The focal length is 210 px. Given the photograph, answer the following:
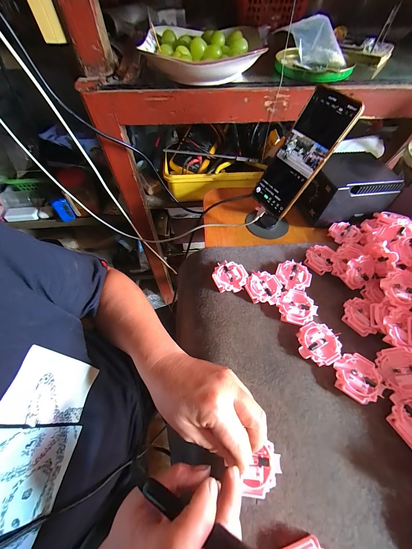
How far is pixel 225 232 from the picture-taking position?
0.414 meters

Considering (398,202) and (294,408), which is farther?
(398,202)

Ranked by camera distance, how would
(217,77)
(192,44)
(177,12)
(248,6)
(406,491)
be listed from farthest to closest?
(248,6) > (177,12) > (192,44) > (217,77) > (406,491)

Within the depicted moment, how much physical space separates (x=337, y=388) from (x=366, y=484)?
86mm

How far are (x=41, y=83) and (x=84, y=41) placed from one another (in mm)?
86

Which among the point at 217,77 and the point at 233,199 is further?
the point at 233,199

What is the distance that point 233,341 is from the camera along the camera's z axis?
293 millimetres

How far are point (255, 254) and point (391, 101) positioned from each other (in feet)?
1.183

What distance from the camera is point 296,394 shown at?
26.0 centimetres

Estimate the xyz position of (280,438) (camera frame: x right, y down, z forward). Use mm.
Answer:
(83, 183, 238)

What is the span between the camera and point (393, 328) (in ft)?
0.882

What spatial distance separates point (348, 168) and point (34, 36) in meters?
0.537

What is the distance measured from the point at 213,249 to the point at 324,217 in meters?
0.215

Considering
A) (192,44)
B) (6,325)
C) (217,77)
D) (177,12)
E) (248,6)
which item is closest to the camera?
(6,325)

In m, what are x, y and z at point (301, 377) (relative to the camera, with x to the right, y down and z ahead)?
(0.121, 0.131, 0.271)

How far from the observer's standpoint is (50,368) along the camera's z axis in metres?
0.220

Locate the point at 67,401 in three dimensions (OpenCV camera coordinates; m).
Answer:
(-0.160, 0.147, 0.248)

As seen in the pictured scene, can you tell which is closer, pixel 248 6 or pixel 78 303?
pixel 78 303

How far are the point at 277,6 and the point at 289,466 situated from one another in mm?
868

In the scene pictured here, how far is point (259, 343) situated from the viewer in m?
0.293

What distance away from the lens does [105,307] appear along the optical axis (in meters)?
0.311

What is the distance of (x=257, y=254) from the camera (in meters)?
0.375

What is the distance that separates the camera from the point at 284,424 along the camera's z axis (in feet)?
0.804
